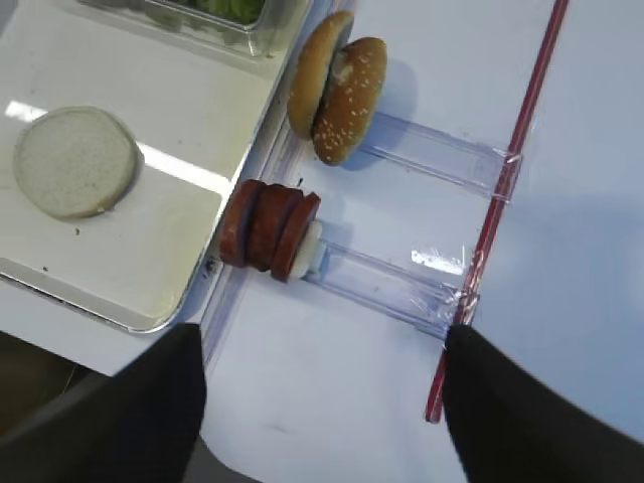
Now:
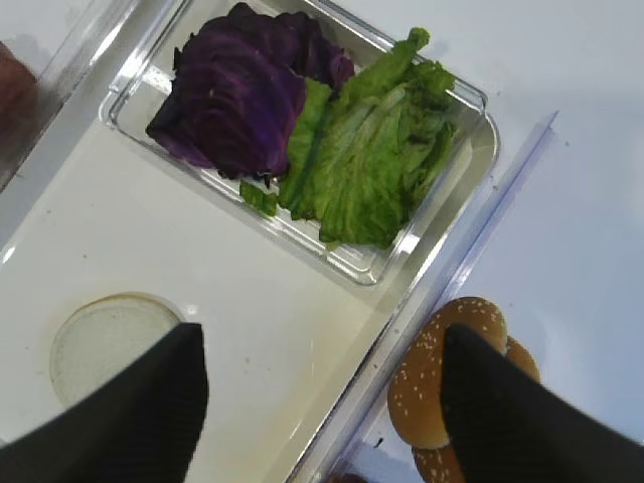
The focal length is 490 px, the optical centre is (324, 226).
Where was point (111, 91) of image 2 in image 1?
out of view
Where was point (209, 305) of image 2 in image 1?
[140, 105]
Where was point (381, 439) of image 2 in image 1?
[301, 179]
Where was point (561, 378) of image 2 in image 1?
[434, 101]
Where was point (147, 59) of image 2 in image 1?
out of view
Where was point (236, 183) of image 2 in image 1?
[143, 13]
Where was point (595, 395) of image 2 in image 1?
[463, 108]
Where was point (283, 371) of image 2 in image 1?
[210, 142]
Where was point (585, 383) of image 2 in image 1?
[453, 101]
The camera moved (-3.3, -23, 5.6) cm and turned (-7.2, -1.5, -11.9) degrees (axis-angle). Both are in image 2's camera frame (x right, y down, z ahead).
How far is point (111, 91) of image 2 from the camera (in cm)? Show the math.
In image 1: out of view, so can't triangulate
Depth ≈ 34.5 cm
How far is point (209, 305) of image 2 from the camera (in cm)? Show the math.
In image 1: (140, 105)
Lens distortion: small
With the camera's turn undone = (140, 105) rotated by (7.2, 1.5, 11.9) degrees = (183, 3)
Parallax in y = 3 - 305 = -302 px
Pixels from centre = 3 - 226 = -223 px
Depth = (focal length · move down - pixels from centre · move ahead) / parallax = (490 · (-23) - (-223) · 5.6) / (-302) = (-11270 - (-1248.8)) / (-302) = -10021.2 / (-302) = 33.2 cm
